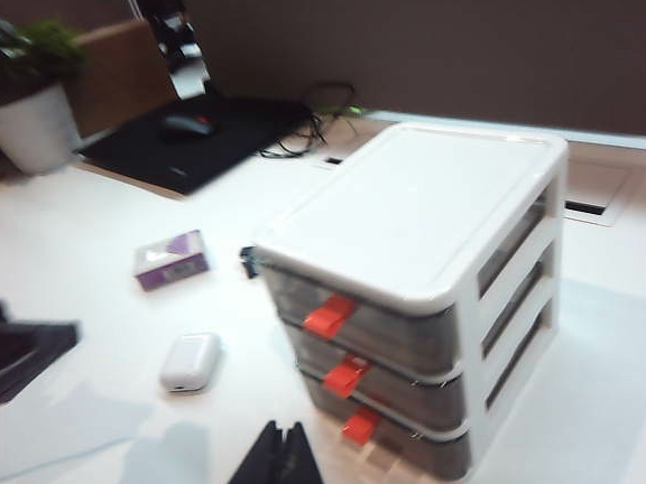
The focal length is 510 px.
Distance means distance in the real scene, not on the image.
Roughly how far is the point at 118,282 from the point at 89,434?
0.21 meters

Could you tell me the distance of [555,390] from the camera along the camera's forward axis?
35.6 centimetres

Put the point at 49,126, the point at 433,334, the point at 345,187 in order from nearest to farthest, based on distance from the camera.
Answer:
the point at 433,334
the point at 345,187
the point at 49,126

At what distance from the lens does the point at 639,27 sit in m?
0.49

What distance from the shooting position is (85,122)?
1.00 m

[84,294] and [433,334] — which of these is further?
[84,294]

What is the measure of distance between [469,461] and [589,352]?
0.14 m

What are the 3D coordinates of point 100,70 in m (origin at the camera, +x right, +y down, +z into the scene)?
(-0.420, -0.325, 0.979)

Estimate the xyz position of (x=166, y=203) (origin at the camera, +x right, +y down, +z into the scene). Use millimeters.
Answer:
(-222, -55, 731)

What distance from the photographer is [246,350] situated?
1.495ft

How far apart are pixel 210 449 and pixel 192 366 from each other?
0.07 meters

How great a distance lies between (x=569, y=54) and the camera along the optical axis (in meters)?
0.55

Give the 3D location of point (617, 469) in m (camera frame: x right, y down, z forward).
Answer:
(0.177, 0.137, 0.303)

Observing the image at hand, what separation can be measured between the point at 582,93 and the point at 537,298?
33.3 centimetres

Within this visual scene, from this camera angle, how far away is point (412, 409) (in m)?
0.29

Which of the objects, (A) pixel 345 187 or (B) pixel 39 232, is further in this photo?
(B) pixel 39 232

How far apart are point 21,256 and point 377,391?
58.7cm

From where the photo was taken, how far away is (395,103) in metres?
0.74

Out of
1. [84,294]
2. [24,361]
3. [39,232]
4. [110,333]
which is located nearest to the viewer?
[24,361]

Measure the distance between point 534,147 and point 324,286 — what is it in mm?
163

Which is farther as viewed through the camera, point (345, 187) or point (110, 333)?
point (110, 333)

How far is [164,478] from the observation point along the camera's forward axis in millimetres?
368

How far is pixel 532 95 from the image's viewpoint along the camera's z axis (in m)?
0.60
